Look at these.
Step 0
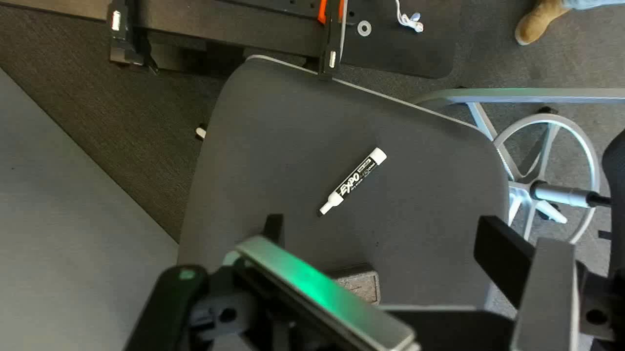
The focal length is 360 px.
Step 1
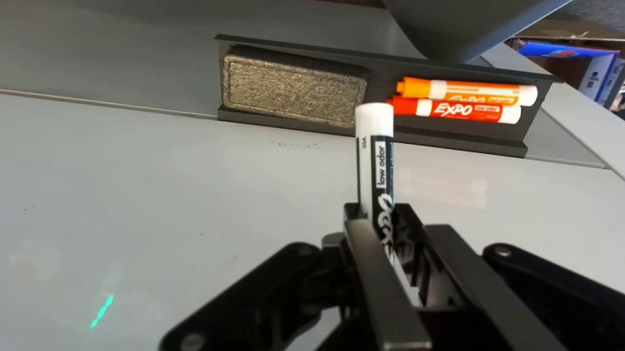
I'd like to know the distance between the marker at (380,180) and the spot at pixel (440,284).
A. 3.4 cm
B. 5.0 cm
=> B
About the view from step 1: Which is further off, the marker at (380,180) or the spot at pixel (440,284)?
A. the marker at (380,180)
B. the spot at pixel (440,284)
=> A
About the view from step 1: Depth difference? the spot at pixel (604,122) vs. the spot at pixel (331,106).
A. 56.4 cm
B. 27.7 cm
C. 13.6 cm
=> C
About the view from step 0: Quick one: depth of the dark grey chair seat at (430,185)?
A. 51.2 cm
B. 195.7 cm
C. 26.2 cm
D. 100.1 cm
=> A
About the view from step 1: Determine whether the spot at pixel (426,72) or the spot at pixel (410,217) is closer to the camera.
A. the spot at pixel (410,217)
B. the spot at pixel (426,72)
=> A
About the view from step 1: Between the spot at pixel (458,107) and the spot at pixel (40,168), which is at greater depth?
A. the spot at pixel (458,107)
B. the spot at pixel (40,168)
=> A
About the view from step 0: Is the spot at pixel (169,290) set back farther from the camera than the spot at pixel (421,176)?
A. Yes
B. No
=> B
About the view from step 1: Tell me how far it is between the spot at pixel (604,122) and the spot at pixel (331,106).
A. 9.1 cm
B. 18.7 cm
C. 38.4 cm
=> C
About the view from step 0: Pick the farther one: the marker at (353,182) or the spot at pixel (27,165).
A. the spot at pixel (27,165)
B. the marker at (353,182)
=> A
